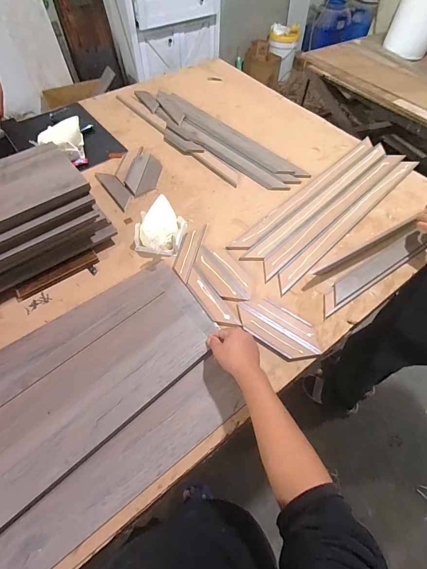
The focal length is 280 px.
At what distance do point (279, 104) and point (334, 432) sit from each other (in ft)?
4.42

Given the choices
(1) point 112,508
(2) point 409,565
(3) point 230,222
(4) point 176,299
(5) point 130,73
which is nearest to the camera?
(1) point 112,508

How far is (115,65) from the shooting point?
223.0cm

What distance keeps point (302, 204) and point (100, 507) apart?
77.8 cm

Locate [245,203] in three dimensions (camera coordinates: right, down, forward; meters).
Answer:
(0.090, -0.227, 0.794)

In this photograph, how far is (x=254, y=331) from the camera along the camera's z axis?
585 mm

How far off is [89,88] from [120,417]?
2246 mm

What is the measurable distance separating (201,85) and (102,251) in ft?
2.76

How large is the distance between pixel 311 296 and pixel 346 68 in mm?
1675

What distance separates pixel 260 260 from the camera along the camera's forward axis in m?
0.68

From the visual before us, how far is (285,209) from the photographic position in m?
0.77

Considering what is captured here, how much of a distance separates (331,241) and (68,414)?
2.206 ft

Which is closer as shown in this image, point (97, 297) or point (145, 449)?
point (145, 449)

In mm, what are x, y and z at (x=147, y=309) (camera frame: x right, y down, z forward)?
(-139, 51, 595)

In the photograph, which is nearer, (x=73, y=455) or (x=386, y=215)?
(x=73, y=455)

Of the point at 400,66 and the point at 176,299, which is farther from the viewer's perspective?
the point at 400,66

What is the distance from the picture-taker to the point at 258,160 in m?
0.88

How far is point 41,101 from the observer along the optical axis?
6.913 feet

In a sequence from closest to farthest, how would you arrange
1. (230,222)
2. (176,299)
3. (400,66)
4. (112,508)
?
(112,508) < (176,299) < (230,222) < (400,66)

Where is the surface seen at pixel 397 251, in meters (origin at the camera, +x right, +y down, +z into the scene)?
(0.439, -0.078, 0.678)

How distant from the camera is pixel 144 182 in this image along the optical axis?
837 millimetres

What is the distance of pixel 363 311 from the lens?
0.61m

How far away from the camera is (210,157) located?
895mm
